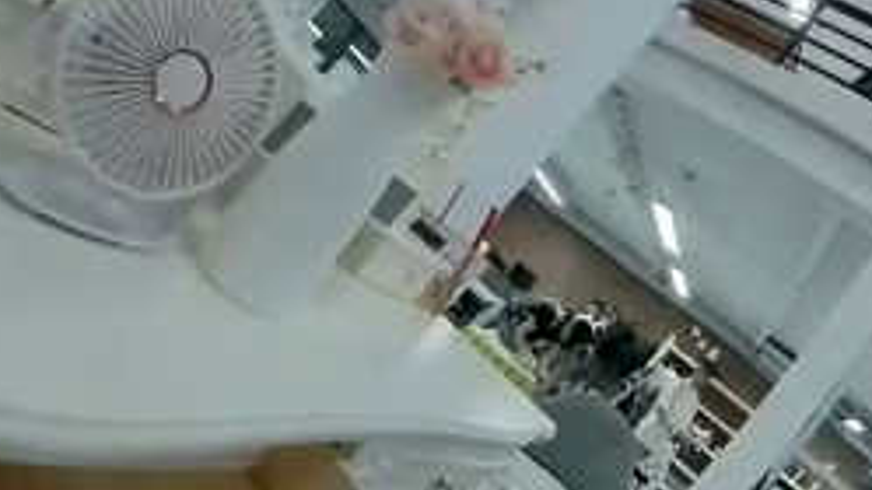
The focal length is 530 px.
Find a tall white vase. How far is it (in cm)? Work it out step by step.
Pixel: (306, 204)
Edges: (288, 148), (367, 212)
Size in pixels = sqrt((367 - 288)^2 + (212 - 148)^2) = 102 px
True size: about 7.9 cm
Depth = focal length * true size / size in pixels = 530 * 7.9 / 102 = 41.0 cm
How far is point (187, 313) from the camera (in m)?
0.315
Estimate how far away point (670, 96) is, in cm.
312.0
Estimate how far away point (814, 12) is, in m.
3.047
